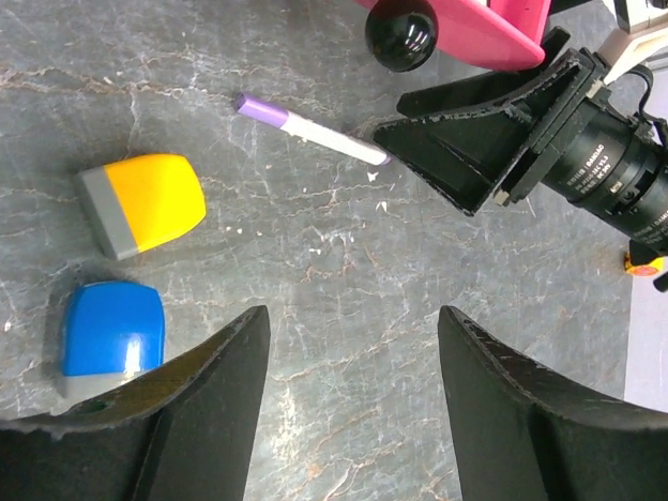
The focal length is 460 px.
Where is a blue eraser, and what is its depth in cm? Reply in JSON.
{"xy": [114, 327], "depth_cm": 21.3}
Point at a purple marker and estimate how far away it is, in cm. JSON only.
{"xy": [259, 109], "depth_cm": 27.5}
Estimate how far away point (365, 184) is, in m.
0.35
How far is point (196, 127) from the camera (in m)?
0.26
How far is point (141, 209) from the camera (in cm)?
21.9
